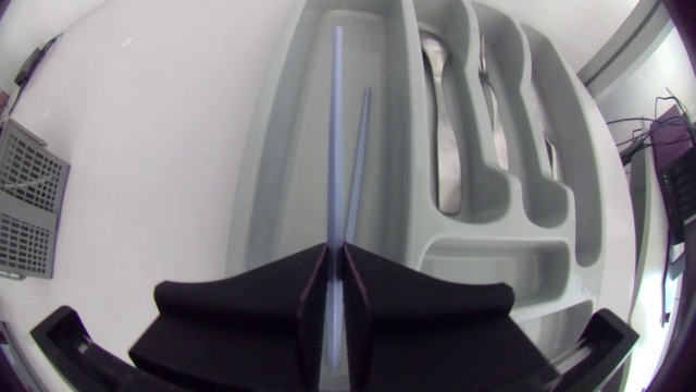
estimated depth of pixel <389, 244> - 13.2 cm
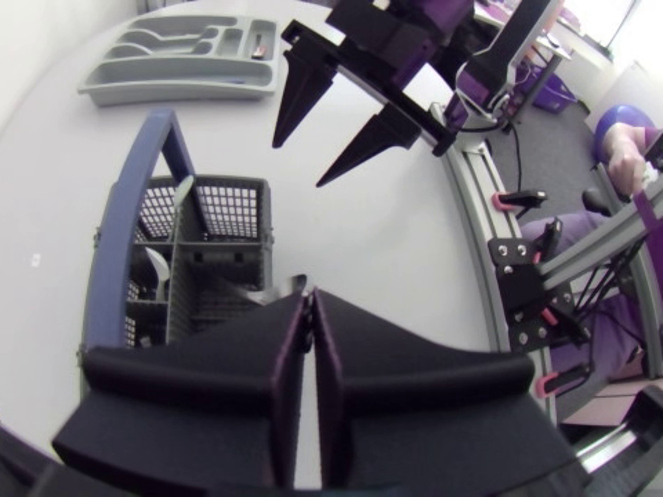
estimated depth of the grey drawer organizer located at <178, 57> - 42.1 cm
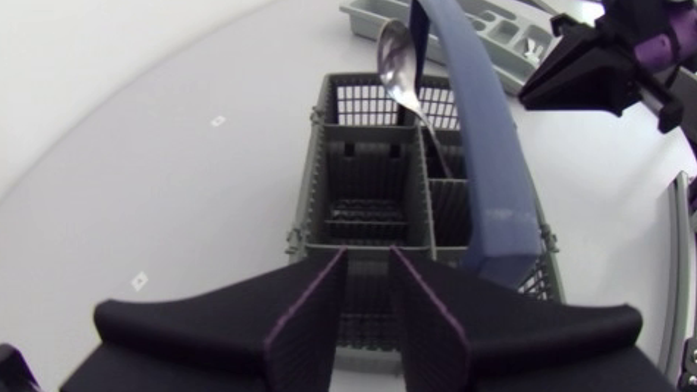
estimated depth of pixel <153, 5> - 46.0 cm
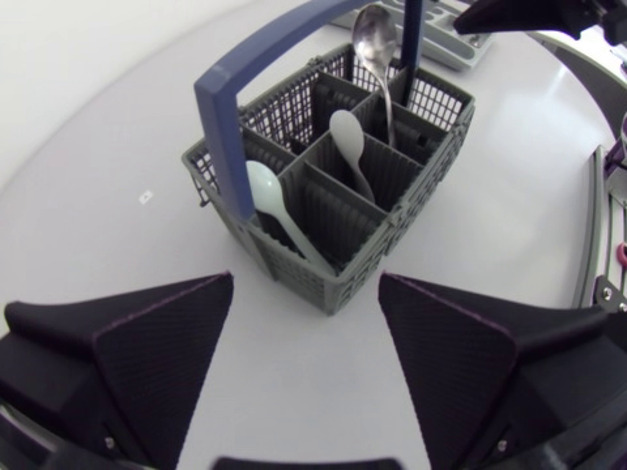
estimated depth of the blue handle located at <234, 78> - 10.1 cm
